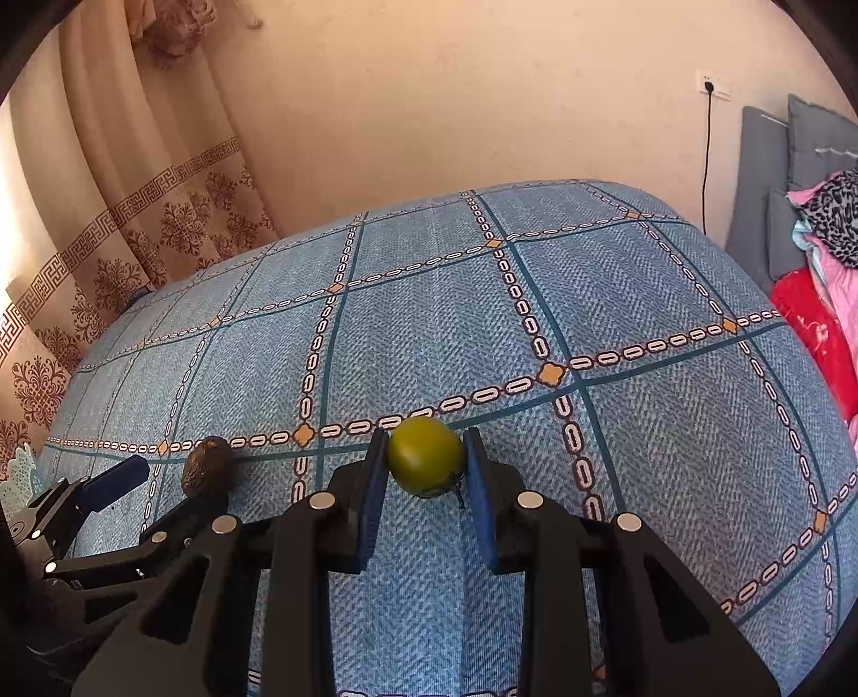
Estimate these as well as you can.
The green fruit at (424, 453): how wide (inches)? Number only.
1.1
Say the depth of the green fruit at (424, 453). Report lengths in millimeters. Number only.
102
